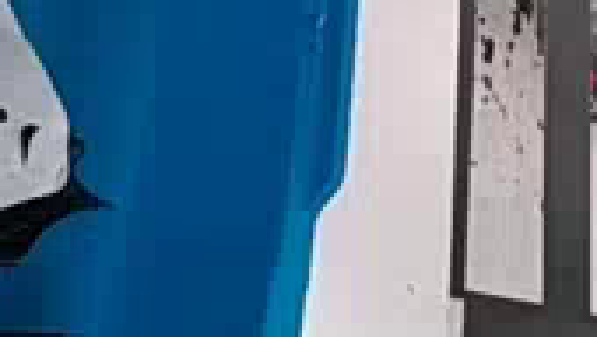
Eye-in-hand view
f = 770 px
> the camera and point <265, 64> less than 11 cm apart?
nope
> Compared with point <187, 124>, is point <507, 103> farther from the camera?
yep
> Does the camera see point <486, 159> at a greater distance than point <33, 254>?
yep
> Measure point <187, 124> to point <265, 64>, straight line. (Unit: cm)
3.3
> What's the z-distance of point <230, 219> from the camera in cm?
23.1
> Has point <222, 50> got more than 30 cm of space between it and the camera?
nope
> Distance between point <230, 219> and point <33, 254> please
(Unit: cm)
6.5
